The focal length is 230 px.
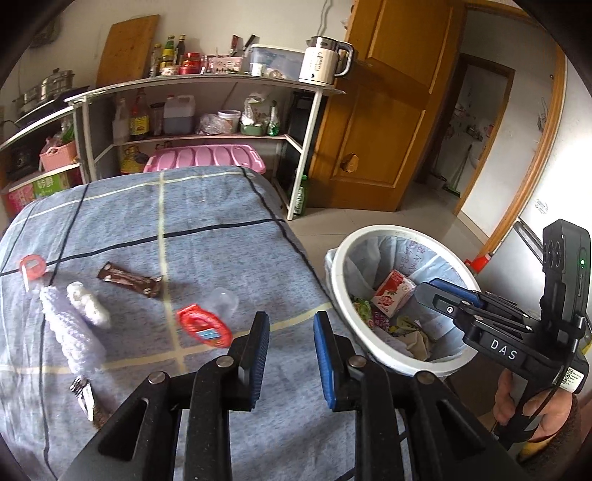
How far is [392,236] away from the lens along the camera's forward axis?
1.147ft

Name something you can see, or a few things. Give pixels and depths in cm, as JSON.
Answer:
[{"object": "chocolate wrapper", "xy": [129, 285], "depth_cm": 18.9}]

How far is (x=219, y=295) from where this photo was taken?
0.213 m

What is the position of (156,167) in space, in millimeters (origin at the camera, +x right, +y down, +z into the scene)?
(-583, -389, 786)

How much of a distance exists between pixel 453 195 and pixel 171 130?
3.463 metres

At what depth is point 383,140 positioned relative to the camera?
115.1cm

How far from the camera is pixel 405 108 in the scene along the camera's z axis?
39.64 inches

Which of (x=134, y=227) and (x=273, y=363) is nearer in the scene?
(x=273, y=363)

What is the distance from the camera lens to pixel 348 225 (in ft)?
4.366

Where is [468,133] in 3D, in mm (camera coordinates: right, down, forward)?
(2586, -1867, 2221)

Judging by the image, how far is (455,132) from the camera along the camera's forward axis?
7.176 feet

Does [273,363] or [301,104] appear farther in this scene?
[301,104]

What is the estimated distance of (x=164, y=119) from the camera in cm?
84.9

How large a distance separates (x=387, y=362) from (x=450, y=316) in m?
0.085

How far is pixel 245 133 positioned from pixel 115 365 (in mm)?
1199

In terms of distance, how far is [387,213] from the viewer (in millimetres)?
1579

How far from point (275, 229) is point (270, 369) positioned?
187mm

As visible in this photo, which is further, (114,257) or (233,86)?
(233,86)
